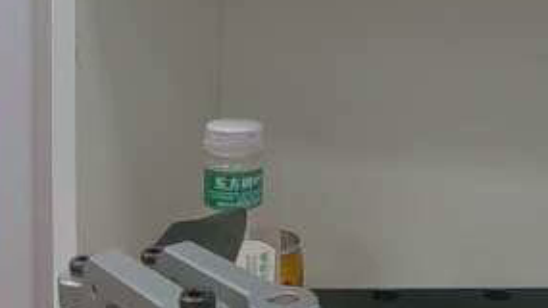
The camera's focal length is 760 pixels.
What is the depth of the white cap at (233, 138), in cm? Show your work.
True size ≈ 3.9 cm
Opposite edges: (204, 138), (262, 138)
Size in the image = 262 - 204 = 58 px
Depth = focal length × true size / size in the image = 760 × 3.9 / 58 = 51.1 cm
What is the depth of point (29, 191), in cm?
79.2
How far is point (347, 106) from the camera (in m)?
0.712
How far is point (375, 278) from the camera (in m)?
0.723
